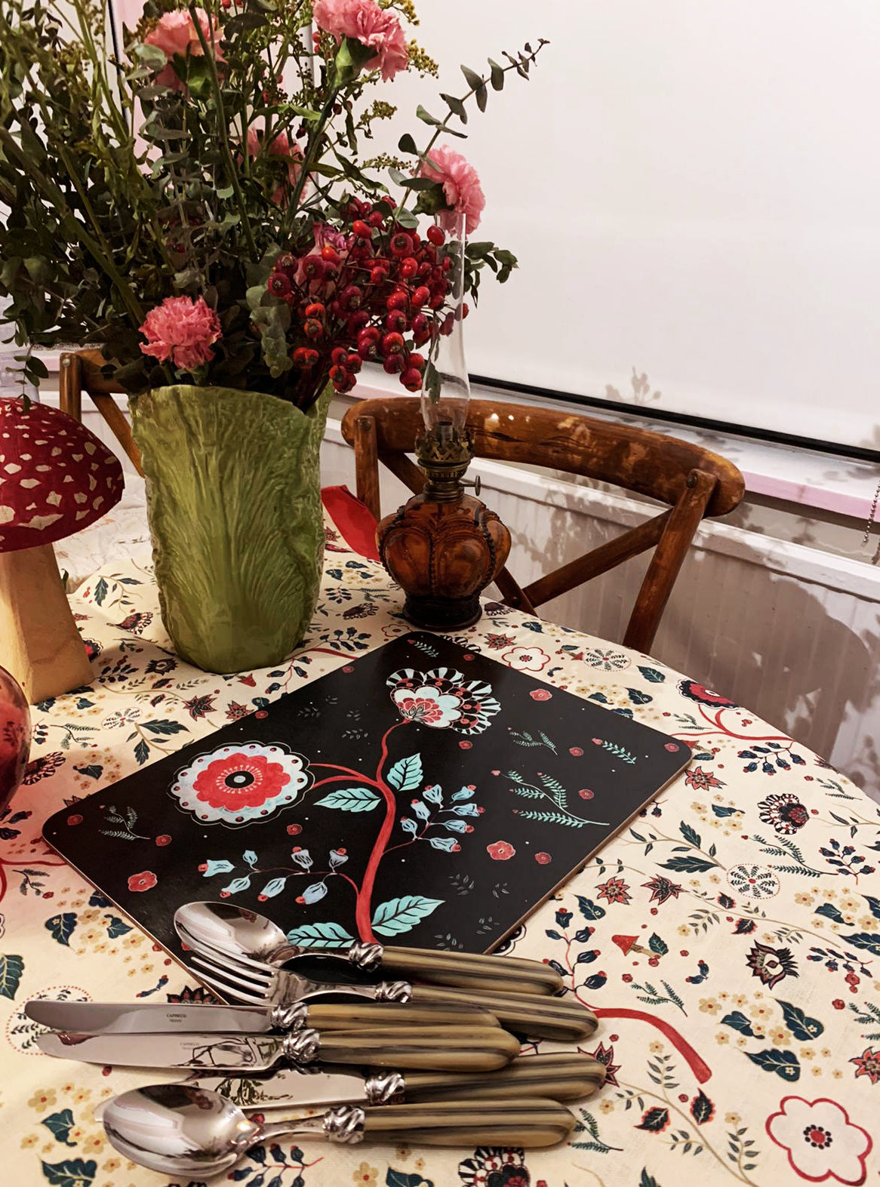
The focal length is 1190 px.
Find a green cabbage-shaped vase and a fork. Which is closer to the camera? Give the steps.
Green cabbage-shaped vase: at (233, 519), depth ≈ 77.5 cm
Fork: at (298, 989), depth ≈ 55.0 cm
Depths: 55.0 < 77.5
Closer: fork
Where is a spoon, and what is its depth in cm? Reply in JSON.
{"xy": [231, 1134], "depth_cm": 49.0}
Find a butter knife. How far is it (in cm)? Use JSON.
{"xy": [297, 1048], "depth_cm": 51.8}
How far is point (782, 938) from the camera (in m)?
0.591
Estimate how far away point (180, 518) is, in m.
0.778
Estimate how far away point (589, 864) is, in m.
0.640
